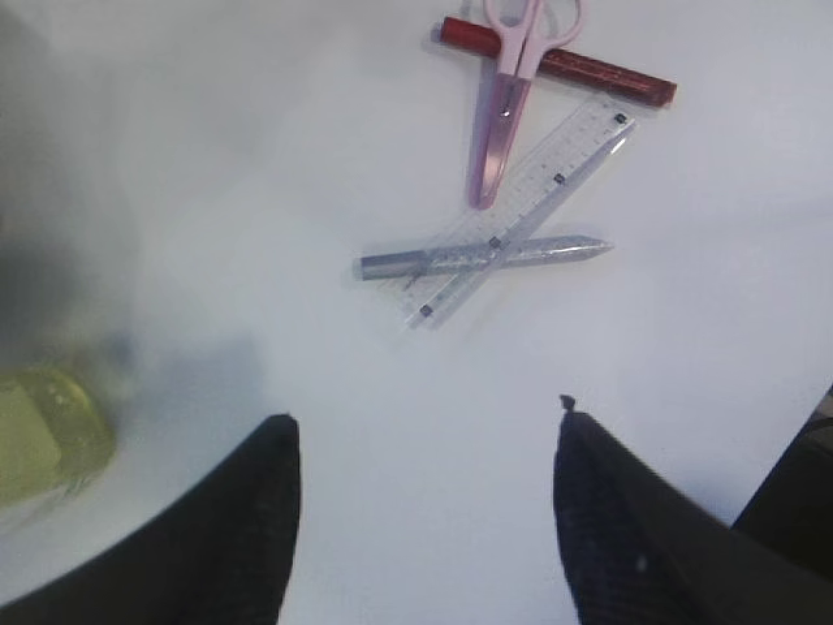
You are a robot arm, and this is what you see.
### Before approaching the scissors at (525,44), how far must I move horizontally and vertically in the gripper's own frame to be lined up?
5.2 cm to the right and 7.2 cm up

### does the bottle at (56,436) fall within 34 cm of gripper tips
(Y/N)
Y

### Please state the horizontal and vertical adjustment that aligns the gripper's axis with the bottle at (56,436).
15.0 cm to the left and 7.7 cm down

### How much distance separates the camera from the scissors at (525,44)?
33.3 cm

